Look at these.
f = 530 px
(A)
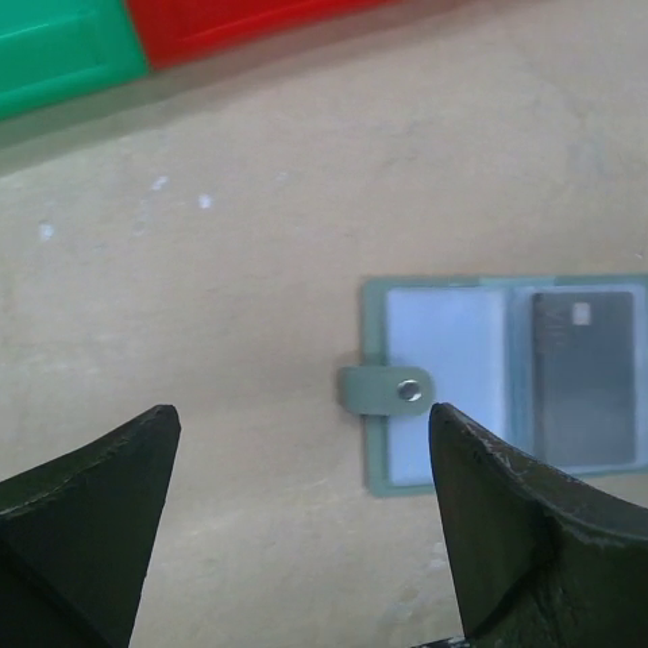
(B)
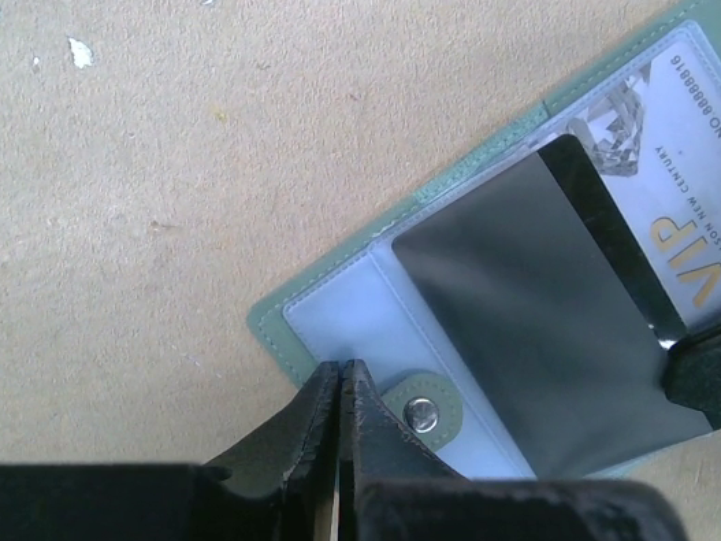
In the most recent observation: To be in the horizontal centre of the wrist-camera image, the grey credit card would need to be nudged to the left.
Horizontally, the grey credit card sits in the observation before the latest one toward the right.
